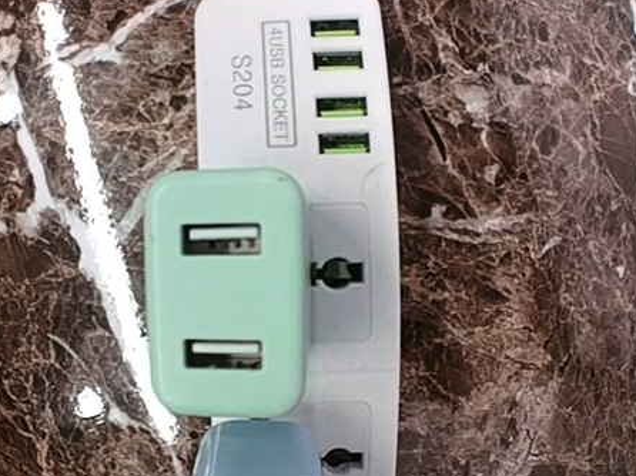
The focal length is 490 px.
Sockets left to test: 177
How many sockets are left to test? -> 177 sockets
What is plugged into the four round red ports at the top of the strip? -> The four ports at the top are rectangular USB ports with green inside, not round red ones, and nothing is plugged into them.
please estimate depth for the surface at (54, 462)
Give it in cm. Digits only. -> 14.6
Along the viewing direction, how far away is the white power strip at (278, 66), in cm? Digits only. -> 11.8
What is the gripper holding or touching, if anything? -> No gripper is visible in the photo, so nothing can be seen being held or touched.
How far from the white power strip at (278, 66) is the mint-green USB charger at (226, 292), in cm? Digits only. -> 6.9
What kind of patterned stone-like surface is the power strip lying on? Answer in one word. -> Marble
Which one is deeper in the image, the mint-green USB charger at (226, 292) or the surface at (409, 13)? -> surface at (409, 13)
